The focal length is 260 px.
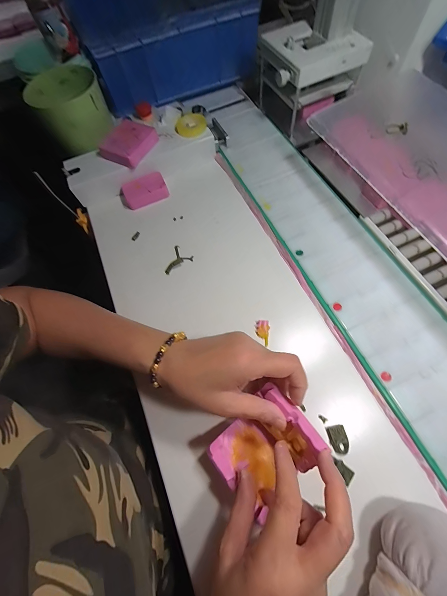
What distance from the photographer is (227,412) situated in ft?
0.730

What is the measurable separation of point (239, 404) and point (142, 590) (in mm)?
155

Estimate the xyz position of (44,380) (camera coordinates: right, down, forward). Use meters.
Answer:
(-0.288, 0.133, 0.415)

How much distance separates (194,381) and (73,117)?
45.9 centimetres

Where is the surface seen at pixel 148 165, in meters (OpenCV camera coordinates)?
(-0.127, -0.226, 0.440)

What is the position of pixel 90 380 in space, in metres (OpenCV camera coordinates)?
(-0.230, 0.142, 0.444)

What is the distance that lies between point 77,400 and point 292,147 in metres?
0.583

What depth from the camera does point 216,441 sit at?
254 mm

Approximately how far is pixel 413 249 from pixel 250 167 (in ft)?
0.936

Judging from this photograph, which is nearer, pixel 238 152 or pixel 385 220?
pixel 385 220

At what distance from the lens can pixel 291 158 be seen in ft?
1.479

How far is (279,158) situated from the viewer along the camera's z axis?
0.451 m

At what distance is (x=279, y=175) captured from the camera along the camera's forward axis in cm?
43.5

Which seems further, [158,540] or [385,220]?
[385,220]

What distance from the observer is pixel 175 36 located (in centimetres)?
47.3

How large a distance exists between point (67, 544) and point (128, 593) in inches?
2.40

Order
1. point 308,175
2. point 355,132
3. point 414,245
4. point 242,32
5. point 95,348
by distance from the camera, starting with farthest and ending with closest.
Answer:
1. point 242,32
2. point 308,175
3. point 414,245
4. point 355,132
5. point 95,348

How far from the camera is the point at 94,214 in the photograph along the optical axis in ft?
1.518

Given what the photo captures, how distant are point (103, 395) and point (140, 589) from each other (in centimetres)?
29.3

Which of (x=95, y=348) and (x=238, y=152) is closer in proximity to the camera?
(x=95, y=348)

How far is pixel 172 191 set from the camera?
457 millimetres

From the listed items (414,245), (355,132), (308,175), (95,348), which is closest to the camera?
(95,348)

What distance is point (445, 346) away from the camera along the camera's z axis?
301 millimetres
